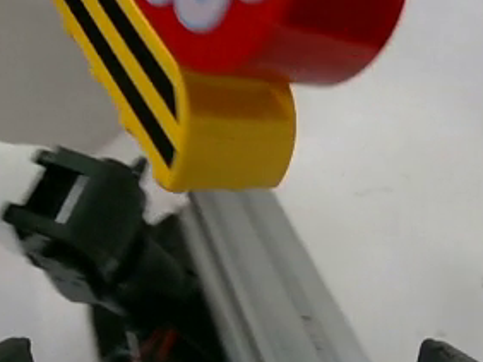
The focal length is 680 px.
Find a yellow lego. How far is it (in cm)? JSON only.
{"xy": [209, 132], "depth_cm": 12.8}
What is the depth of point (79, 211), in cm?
43.4
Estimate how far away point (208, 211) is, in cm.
60.4
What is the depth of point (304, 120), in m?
0.59
